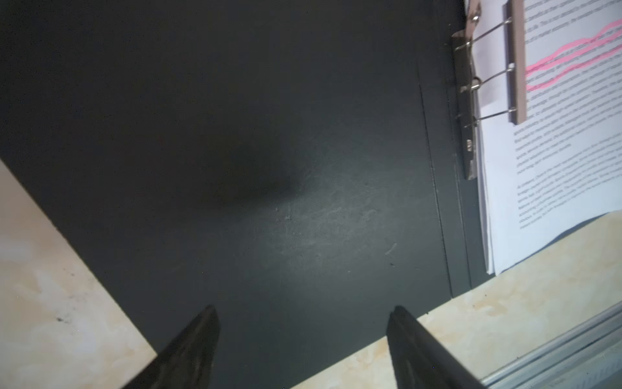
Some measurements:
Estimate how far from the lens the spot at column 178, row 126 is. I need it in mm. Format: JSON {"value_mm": 122}
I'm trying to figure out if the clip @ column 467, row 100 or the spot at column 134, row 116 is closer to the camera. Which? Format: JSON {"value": "spot at column 134, row 116"}
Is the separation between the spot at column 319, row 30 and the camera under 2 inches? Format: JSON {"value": false}
